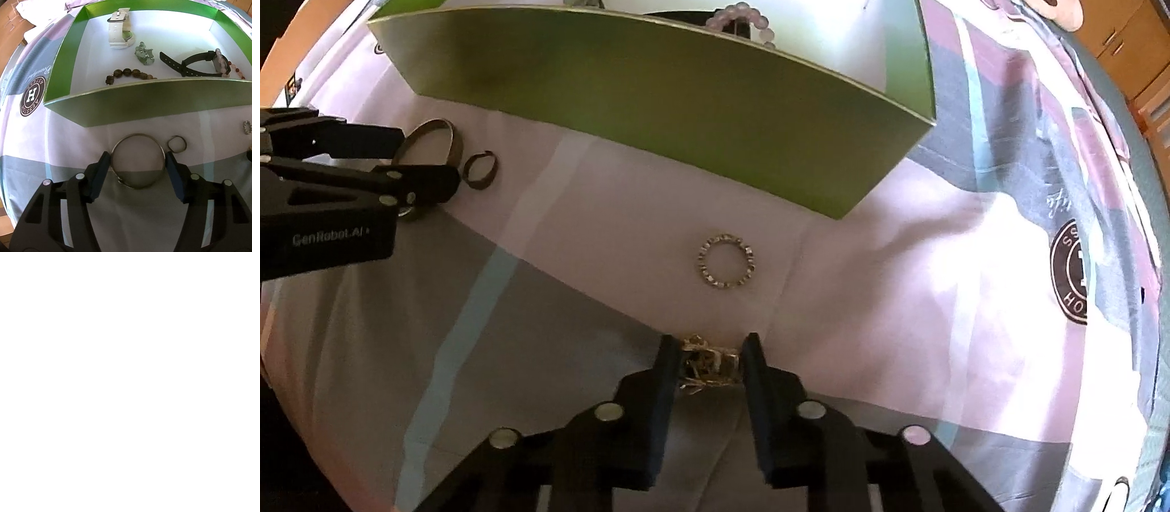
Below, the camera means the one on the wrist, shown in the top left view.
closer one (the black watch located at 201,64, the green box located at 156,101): green box
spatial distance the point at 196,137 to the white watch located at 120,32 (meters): 0.160
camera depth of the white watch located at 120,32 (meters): 0.120
